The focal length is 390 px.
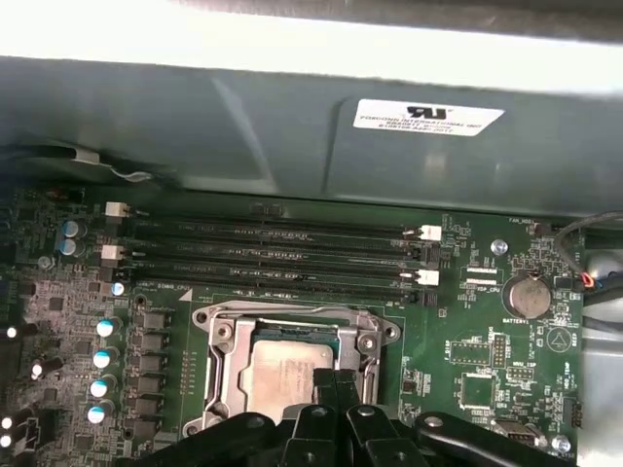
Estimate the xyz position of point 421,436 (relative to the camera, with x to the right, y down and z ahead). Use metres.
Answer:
(0.031, 0.054, 0.105)

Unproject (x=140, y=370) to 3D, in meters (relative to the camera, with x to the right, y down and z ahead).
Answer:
(-0.082, 0.064, 0.186)

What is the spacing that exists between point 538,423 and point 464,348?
0.052m

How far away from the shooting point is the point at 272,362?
0.183m

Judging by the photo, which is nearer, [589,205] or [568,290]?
[589,205]

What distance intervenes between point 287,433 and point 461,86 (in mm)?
99

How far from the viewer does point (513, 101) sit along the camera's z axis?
7.4 cm

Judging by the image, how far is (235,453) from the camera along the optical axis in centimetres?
9.5

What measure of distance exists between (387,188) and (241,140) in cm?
7.3

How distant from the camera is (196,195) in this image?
197mm

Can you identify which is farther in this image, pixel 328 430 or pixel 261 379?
pixel 261 379

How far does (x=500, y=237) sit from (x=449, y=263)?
3.0cm

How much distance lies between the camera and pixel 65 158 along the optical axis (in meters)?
0.148

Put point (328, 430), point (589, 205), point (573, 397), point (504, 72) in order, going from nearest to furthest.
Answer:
1. point (504, 72)
2. point (328, 430)
3. point (589, 205)
4. point (573, 397)

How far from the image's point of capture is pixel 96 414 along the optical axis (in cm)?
18.1

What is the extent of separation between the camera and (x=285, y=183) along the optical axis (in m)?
0.168

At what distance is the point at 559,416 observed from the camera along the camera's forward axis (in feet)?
0.621

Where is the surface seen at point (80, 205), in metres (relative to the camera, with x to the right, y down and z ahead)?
(-0.117, -0.016, 0.196)

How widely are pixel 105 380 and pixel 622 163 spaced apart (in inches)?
8.72

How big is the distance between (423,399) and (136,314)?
149mm

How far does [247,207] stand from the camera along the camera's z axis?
19.6cm

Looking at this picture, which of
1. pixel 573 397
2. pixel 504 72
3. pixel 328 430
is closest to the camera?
pixel 504 72

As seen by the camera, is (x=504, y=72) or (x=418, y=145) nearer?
(x=504, y=72)
